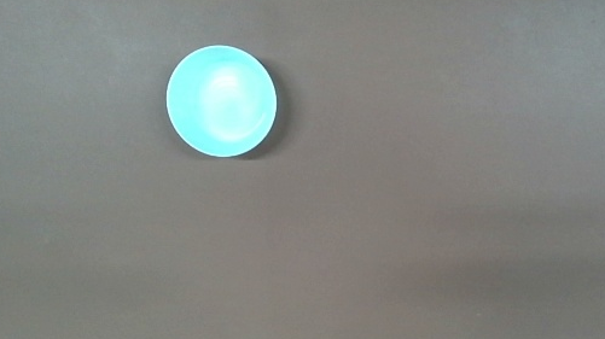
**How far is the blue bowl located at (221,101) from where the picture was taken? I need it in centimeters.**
About 54.7cm.

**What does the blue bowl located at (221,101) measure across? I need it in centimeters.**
About 12.2cm.

